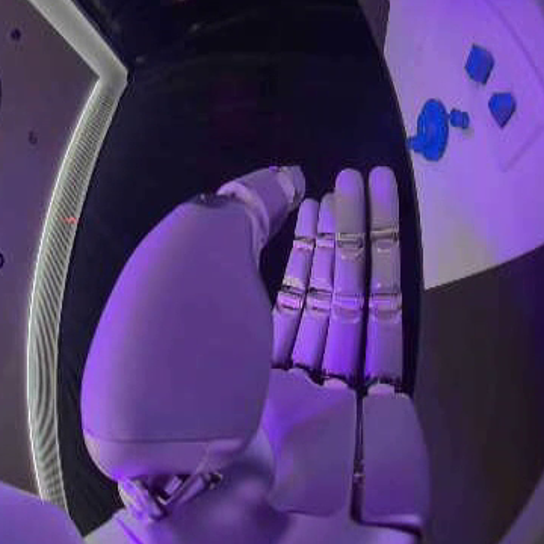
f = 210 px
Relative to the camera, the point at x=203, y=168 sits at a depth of 75 cm.
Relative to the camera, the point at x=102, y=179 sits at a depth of 95 cm.
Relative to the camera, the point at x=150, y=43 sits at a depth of 101 cm.
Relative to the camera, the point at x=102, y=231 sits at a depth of 87 cm.
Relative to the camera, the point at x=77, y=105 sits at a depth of 79 cm.
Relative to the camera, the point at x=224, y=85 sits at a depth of 80 cm.
